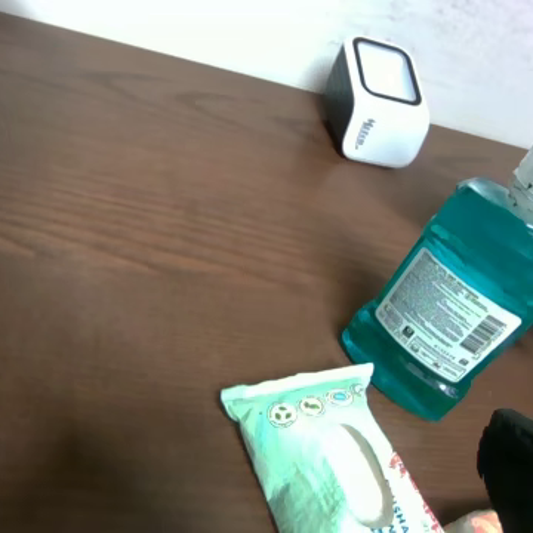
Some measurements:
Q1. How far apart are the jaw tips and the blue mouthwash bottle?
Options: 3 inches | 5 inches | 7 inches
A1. 7 inches

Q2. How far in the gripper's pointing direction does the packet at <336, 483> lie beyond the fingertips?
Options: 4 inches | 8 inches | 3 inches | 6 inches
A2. 3 inches

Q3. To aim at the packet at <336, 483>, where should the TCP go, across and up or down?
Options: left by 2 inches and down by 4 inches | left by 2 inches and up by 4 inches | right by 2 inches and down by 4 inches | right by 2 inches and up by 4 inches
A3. right by 2 inches and down by 4 inches

